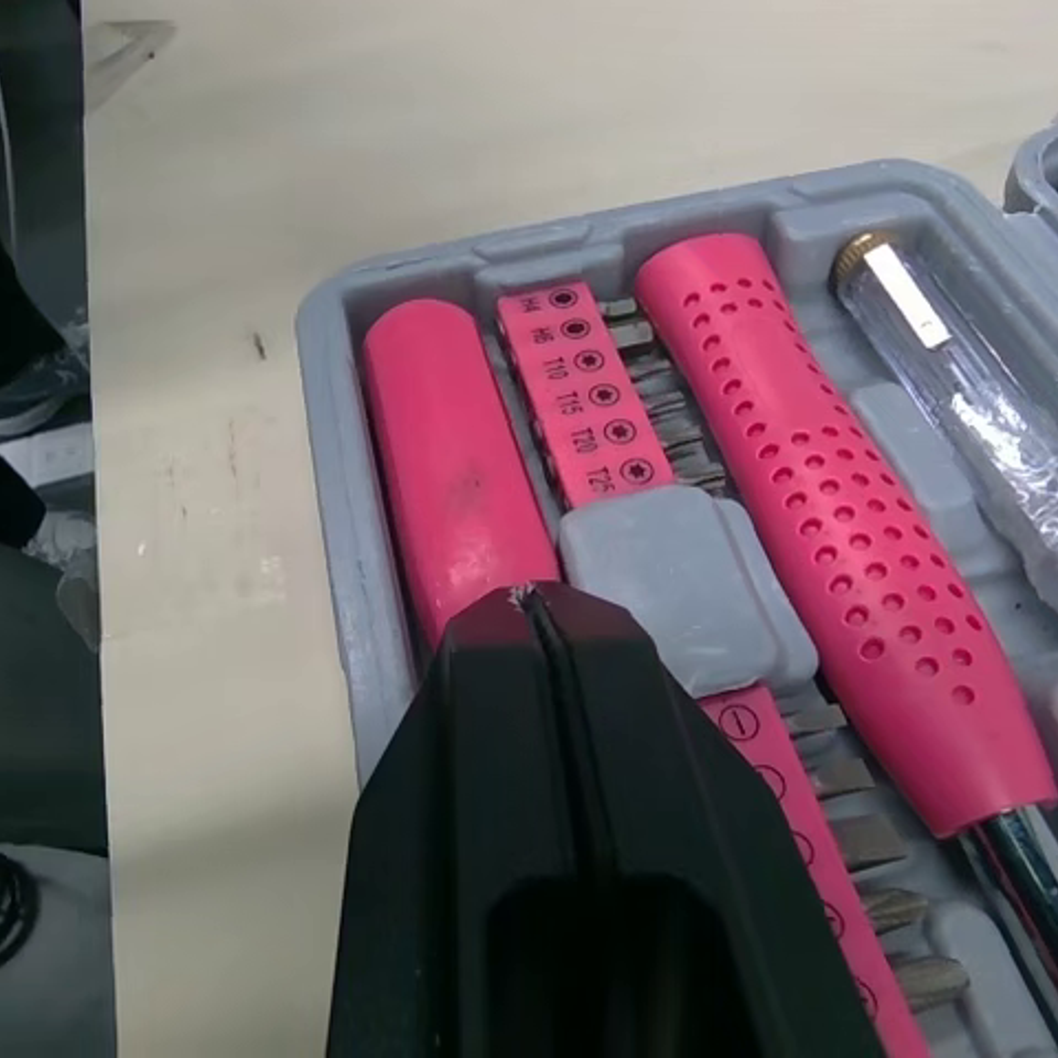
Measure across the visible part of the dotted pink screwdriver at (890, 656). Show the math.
True size ~ 2.0 cm
Opposite edges: (833, 685), (981, 611)
Apparent size = sqrt((981 - 833)**2 + (685 - 611)**2) = 165 px
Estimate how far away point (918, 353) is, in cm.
14.2
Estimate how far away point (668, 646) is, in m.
0.112
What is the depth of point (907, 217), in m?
0.153
